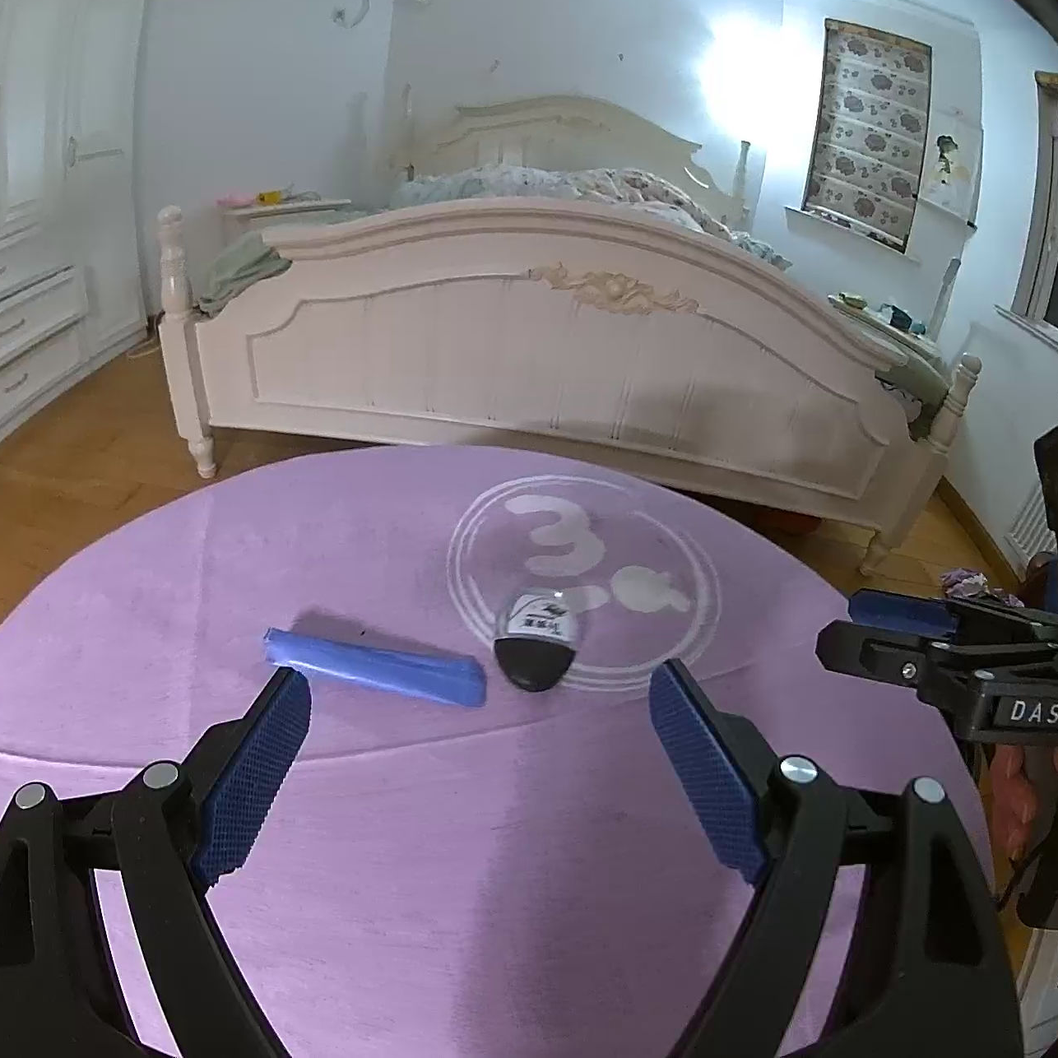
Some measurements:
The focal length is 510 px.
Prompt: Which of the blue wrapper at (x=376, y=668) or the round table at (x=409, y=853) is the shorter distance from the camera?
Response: The round table.

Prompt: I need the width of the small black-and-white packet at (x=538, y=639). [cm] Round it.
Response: Roughly 4 cm.

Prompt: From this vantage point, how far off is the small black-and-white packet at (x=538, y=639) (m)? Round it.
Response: Roughly 0.22 m.

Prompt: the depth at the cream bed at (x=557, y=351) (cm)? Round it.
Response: Roughly 94 cm.

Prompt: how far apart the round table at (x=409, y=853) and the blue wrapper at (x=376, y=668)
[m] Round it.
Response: Roughly 0.08 m.

